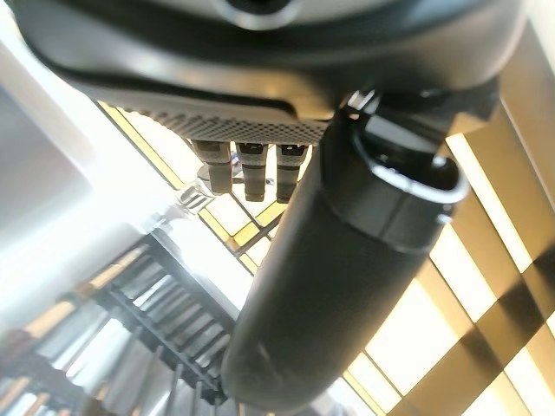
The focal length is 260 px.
i need the depth for the point at (457, 173)
(in cm) Format: JSON
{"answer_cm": 5.8}
Kindly provide the distance between the point at (374, 302) and the point at (298, 295). (in cm) Format: JSON
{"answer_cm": 1.8}
From this vantage point, how far off is the point at (297, 370) (cm)? Format: JSON
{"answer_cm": 7.3}
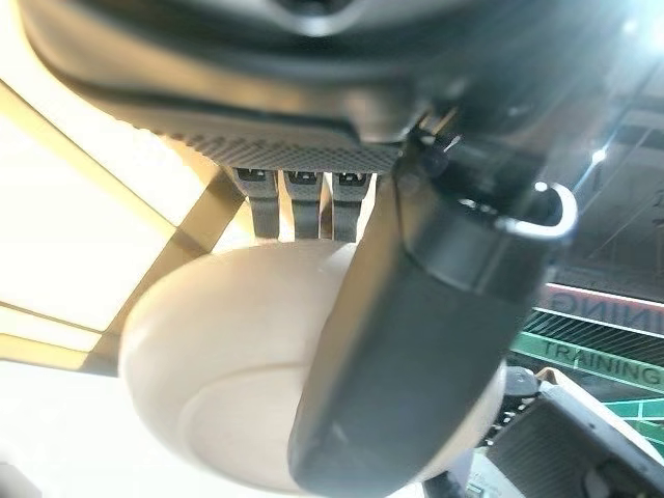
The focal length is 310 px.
i need the depth for the point at (101, 309)
(in cm) Format: JSON
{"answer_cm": 11.1}
Kindly provide the distance between the point at (532, 61) and the point at (36, 328). (in cm) Format: JSON
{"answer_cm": 14.3}
From this vantage point, how far off is the point at (112, 150) (cm)? Format: JSON
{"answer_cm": 9.4}
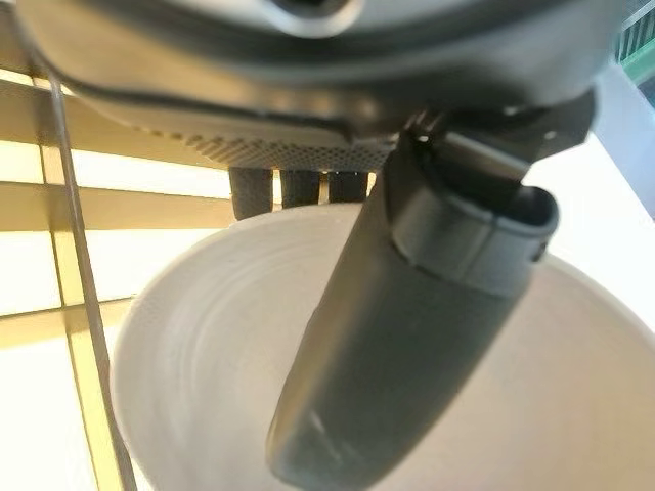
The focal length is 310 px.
i need the depth for the point at (359, 252)
(in cm) Format: JSON
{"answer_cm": 6.3}
Kindly provide the distance between the point at (359, 252) and the point at (348, 218). (in cm) Format: JSON
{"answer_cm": 3.2}
From this vantage point, how far off is the point at (348, 218) (cm)? Format: JSON
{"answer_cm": 9.3}
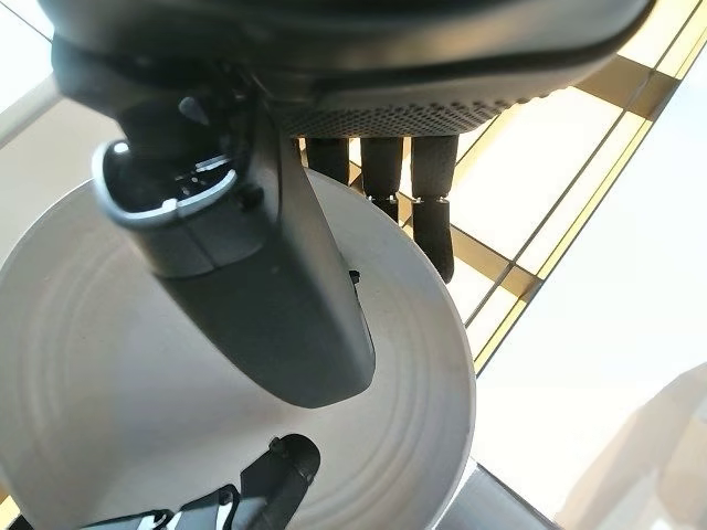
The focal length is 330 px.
i need the depth for the point at (362, 360)
(in cm) Format: JSON
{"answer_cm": 9.1}
Kindly provide the distance between the point at (208, 412) and the point at (230, 499). (in cm) Format: JSON
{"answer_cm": 5.7}
From this vantage point, how far off is the point at (164, 385) (cm)? Format: JSON
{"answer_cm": 15.1}
